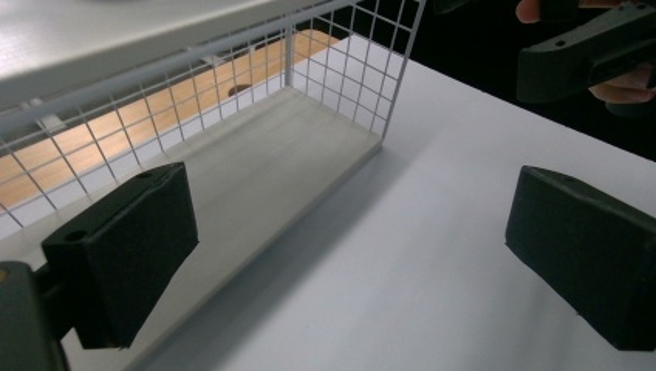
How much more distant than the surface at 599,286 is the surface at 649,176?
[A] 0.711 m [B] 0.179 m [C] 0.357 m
[C]
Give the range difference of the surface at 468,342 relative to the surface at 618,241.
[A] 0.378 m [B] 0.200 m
[B]
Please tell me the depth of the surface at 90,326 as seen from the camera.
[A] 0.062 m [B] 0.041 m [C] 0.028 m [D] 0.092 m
[A]
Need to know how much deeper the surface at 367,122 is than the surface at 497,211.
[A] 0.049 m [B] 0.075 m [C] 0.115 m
[B]
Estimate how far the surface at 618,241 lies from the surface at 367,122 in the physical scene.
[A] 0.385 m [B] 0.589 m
[A]
